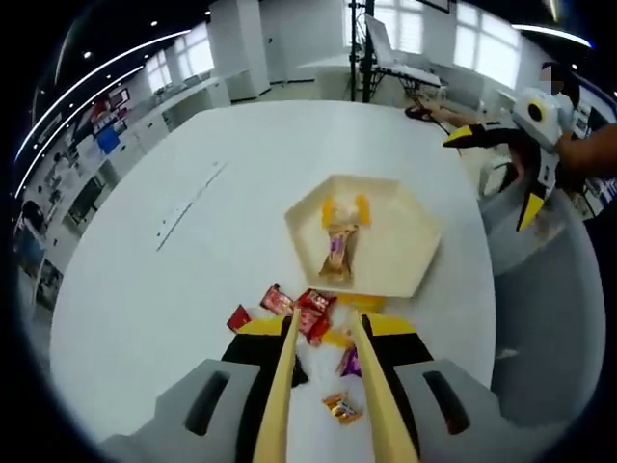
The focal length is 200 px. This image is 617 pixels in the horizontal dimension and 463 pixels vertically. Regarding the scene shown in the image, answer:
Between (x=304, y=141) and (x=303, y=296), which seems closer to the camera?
(x=303, y=296)

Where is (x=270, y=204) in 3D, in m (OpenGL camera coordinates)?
(-0.093, 0.041, -0.345)

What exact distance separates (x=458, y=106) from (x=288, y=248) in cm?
269.6

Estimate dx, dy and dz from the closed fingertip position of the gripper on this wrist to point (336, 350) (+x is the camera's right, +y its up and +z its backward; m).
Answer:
(0.017, -0.087, -0.076)

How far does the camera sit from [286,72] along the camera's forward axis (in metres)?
3.588

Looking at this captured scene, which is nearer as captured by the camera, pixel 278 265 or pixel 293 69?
pixel 278 265

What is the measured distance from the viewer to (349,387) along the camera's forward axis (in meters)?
0.172

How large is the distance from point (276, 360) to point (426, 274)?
0.798 feet

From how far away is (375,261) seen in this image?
26.3 cm

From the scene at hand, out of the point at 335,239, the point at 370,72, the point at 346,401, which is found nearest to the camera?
the point at 346,401

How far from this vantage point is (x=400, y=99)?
6.539ft

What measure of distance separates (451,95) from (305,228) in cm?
277.5

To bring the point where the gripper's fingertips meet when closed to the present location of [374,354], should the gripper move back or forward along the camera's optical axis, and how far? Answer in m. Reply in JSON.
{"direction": "back", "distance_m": 0.057}

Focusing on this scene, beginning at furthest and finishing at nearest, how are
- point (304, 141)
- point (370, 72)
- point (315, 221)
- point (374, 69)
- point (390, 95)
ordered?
1. point (390, 95)
2. point (370, 72)
3. point (374, 69)
4. point (304, 141)
5. point (315, 221)

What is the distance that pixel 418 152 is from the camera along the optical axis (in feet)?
1.411

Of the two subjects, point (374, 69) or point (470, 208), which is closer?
point (470, 208)

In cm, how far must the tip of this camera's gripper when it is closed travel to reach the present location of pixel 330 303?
10.3

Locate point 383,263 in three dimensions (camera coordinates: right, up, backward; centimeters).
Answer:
(7.8, -4.6, -26.0)

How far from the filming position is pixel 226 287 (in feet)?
0.829

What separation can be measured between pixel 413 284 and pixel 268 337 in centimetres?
18.7

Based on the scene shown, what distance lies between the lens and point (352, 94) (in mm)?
1472

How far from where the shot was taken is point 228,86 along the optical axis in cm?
302.8

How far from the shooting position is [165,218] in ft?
1.131

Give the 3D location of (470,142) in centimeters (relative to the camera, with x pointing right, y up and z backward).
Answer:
(20.3, 11.9, -20.9)

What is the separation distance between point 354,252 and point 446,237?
155mm

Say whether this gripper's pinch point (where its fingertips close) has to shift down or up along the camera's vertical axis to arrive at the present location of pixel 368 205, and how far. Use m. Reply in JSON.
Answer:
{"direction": "up", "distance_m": 0.087}

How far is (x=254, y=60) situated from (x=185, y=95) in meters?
1.812
